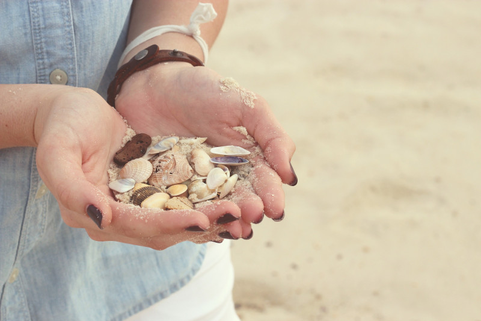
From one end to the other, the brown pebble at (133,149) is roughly 0.032 m.
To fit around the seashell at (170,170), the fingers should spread 0.031 m.
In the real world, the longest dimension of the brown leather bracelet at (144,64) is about 0.070 m.
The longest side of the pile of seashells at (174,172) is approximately 0.101 m.
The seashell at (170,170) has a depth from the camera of 0.513 m.
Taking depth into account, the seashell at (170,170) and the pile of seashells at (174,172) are 0.004 m apart.
